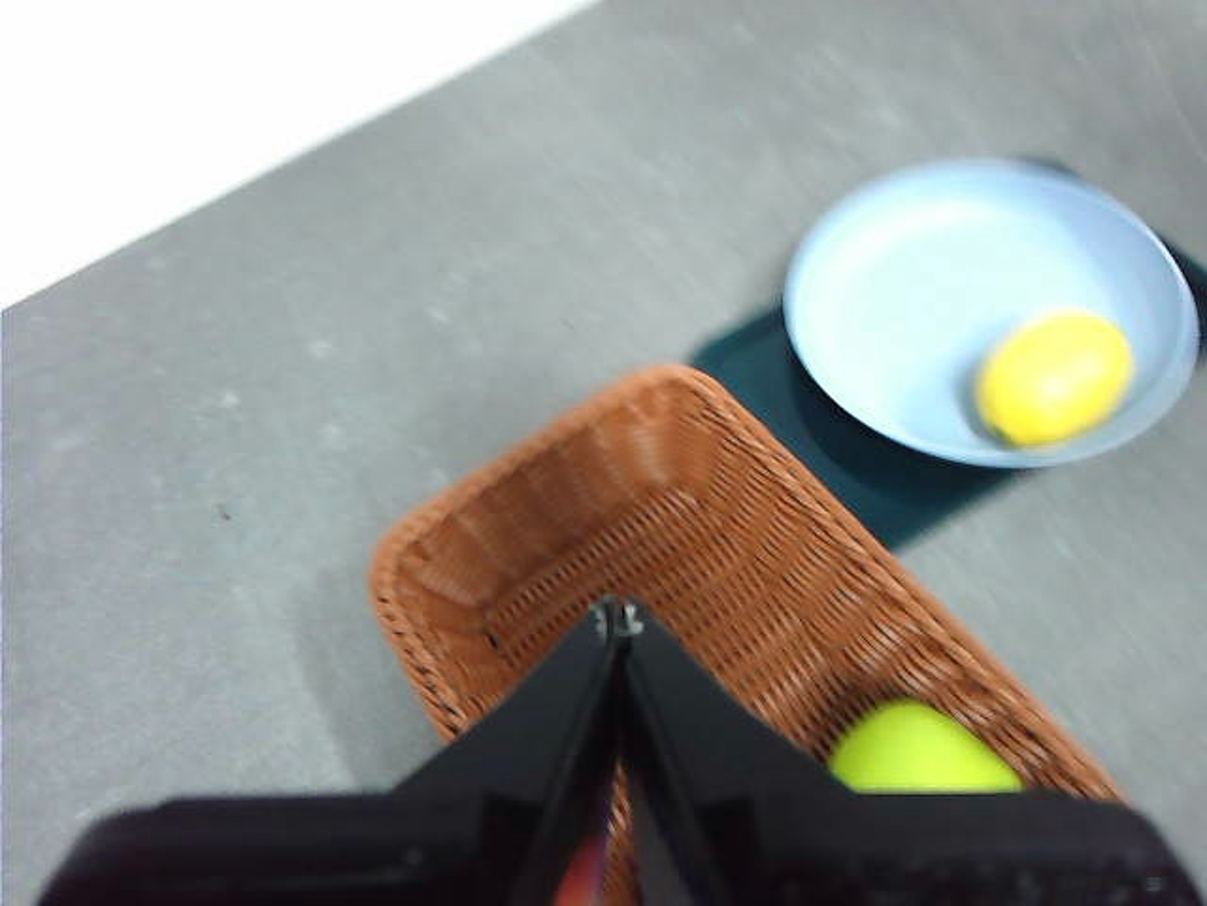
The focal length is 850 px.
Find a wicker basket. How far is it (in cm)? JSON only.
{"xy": [655, 495], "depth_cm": 45.8}
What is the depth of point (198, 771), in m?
0.431
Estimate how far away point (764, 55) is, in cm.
65.2
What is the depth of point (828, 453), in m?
0.460
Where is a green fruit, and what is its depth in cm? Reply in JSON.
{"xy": [908, 746], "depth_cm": 30.8}
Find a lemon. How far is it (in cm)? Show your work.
Position in the image: (1053, 382)
Edges: (1027, 325), (1080, 431)
Apparent size = sqrt((1080 - 1027)^2 + (431 - 325)^2) = 119 px
Actual size ≈ 5.7 cm
Distance from the camera = focal length * actual size / apparent size = 850 * 5.7 / 119 = 40.7 cm
